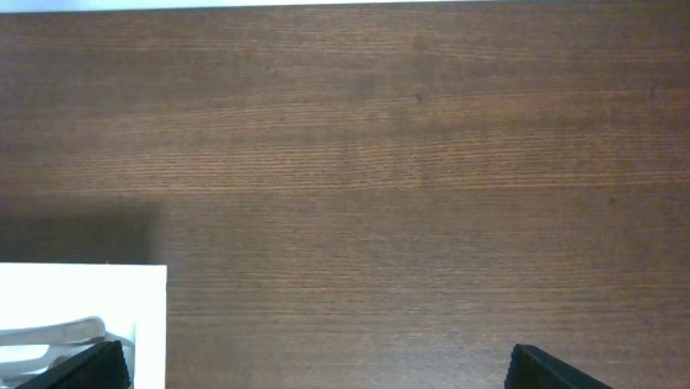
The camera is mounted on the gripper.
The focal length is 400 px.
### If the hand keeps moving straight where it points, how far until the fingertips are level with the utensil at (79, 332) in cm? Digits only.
15.6

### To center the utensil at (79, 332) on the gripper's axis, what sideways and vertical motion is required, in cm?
17.2 to the left, 12.7 down

